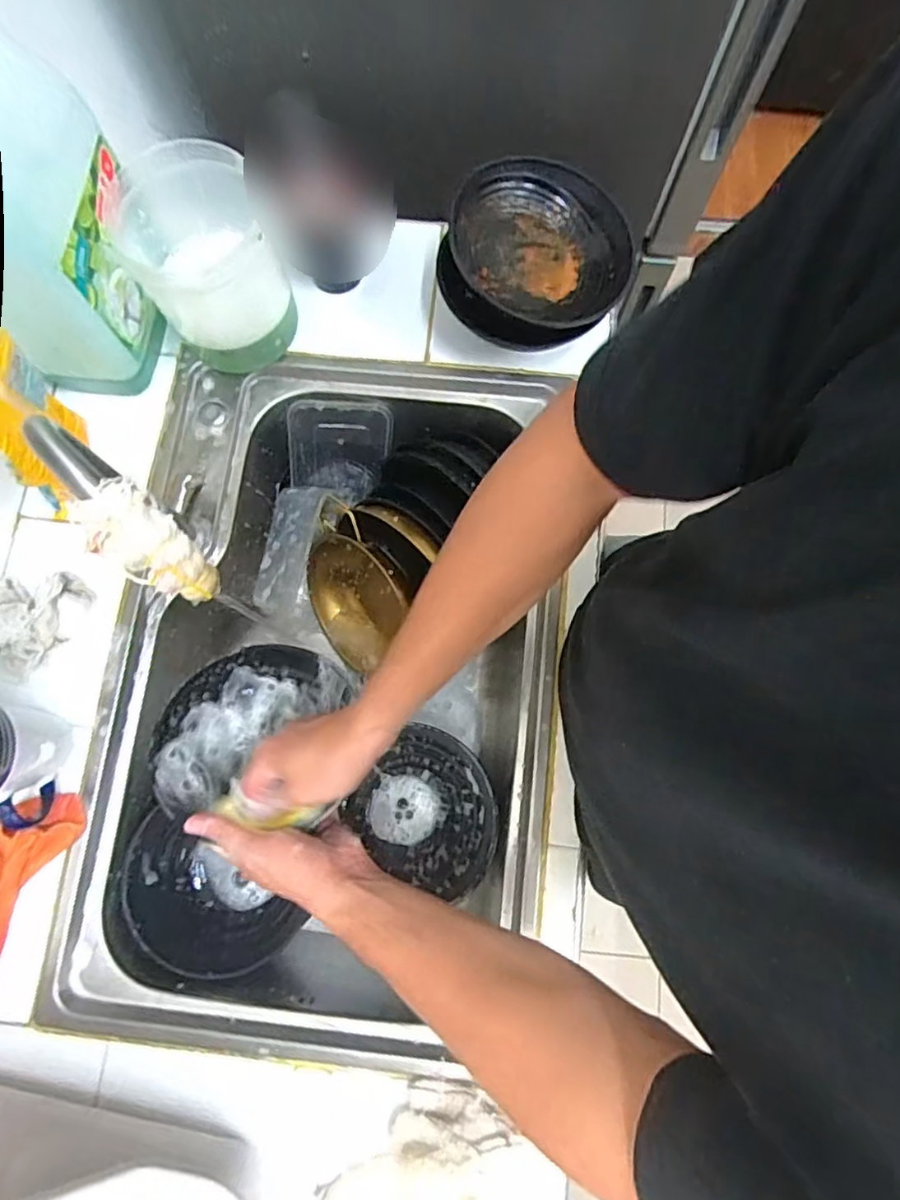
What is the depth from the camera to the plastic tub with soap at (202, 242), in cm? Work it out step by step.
Opposite edges: (160, 143), (249, 373)
Real size across the view ≈ 23.9 cm
Size in pixels = √((249 - 160)² + (373 - 143)²) = 247 px
Focal length ≈ 610 px
Depth = focal length × real size / size in pixels = 610 × 23.9 / 247 = 59.0 cm
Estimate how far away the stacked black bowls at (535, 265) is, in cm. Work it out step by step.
Opposite edges: (437, 255), (634, 255)
Real size across the view ≈ 19.4 cm
Size in pixels = 634 - 437 = 197 px
Depth = focal length × real size / size in pixels = 610 × 19.4 / 197 = 60.1 cm
